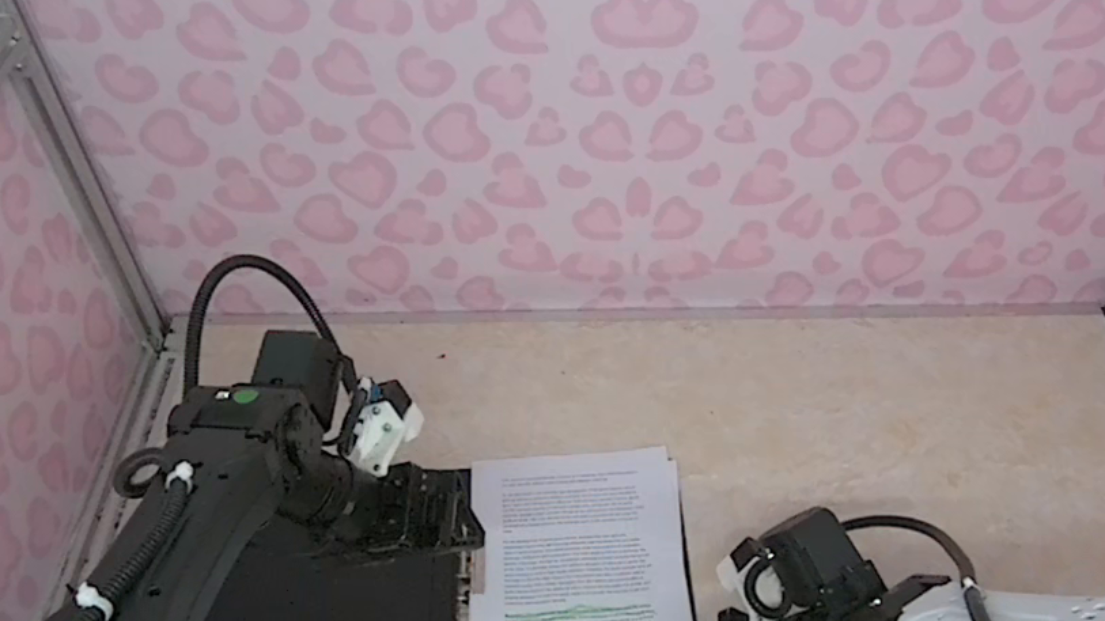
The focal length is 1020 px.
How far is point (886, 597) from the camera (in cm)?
72.9
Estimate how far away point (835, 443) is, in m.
1.112
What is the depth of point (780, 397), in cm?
115.7
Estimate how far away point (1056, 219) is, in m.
1.167
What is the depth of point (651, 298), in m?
1.253
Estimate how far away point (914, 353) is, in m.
1.205
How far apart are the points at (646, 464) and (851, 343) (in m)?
0.311
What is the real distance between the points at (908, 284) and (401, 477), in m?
0.733
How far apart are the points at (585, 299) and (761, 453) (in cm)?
29.9
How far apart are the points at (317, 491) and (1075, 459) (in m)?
0.817
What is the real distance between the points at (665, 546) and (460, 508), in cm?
28.2
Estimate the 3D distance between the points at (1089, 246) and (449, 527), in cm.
86.8
